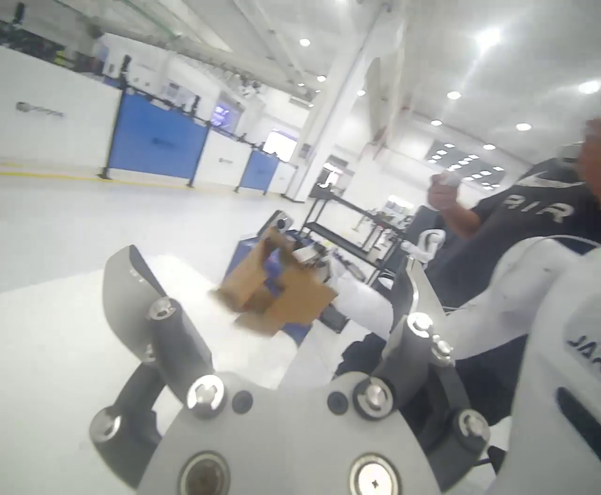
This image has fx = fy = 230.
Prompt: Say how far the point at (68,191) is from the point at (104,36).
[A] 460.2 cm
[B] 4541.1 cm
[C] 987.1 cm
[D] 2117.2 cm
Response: A

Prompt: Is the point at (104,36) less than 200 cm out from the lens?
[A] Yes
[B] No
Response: B

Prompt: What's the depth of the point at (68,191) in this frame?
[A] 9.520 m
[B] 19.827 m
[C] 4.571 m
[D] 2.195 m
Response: D

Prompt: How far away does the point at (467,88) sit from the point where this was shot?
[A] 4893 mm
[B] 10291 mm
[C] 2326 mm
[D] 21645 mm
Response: A

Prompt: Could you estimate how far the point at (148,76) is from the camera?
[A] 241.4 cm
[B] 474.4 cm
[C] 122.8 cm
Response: B

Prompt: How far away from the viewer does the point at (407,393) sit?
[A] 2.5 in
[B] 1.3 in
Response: A

